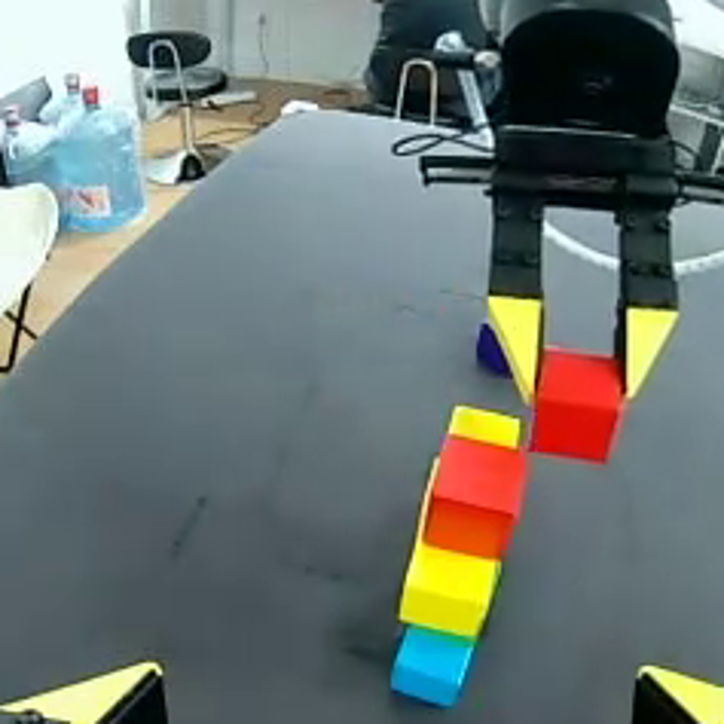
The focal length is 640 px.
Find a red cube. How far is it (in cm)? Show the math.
Position in the image: (581, 389)
Opposite edges: (569, 457), (588, 355)
Size in the image = sqrt((588 - 569)^2 + (457 - 355)^2) = 104 px
True size: about 4.0 cm
Distance from the camera = focal length * true size / size in the image = 640 * 4.0 / 104 = 24.6 cm
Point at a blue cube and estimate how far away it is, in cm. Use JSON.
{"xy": [432, 664], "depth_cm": 26.4}
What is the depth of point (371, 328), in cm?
46.1
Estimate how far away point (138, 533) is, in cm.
32.8
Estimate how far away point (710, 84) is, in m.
2.331
